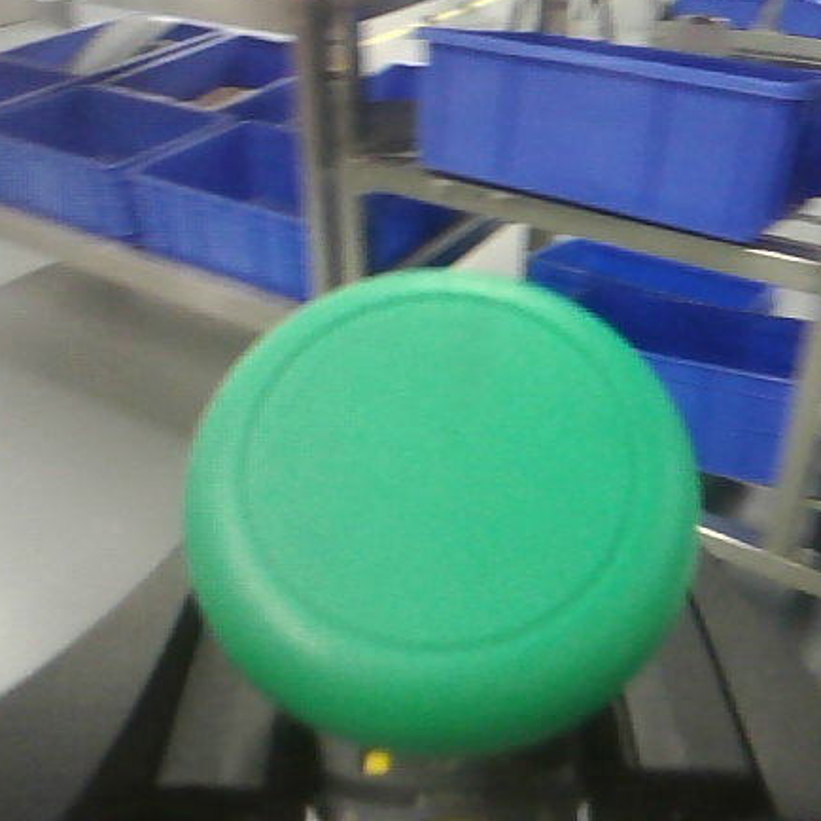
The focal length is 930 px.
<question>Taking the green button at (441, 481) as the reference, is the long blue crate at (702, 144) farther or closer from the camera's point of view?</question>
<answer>farther</answer>
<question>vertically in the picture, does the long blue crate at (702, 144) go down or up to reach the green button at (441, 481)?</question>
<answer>down</answer>
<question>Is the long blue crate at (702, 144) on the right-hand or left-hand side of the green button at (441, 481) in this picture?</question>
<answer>right</answer>
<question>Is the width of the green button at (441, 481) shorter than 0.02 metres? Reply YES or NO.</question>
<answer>NO.</answer>
